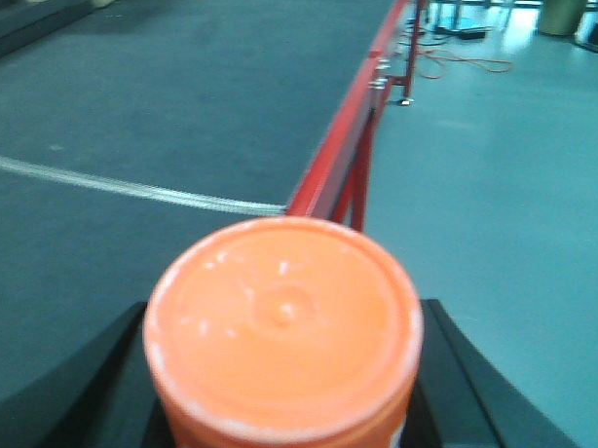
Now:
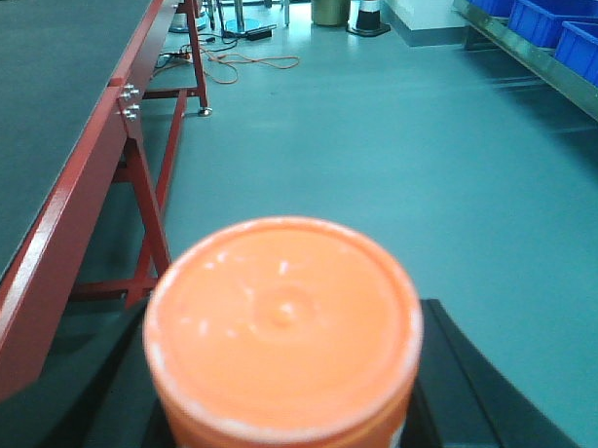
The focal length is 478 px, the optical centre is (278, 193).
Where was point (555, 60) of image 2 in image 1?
out of view
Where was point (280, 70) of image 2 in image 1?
[489, 72]
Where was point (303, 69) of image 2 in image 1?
[514, 74]
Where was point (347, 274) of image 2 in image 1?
moved
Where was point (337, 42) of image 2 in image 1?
[558, 53]
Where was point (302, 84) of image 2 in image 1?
[509, 88]
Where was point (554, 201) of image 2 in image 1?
out of view
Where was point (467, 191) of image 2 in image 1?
out of view
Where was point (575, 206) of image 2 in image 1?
out of view
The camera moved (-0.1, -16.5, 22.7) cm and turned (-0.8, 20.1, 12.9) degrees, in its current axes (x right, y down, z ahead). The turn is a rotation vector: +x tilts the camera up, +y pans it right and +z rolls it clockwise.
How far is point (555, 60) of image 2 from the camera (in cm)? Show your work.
In image 1: out of view, so can't triangulate
Depth by eye ≈ 194.5 cm
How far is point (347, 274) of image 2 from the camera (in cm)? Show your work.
In image 1: it moved, so can't triangulate
Depth by eye ≈ 9.5 cm
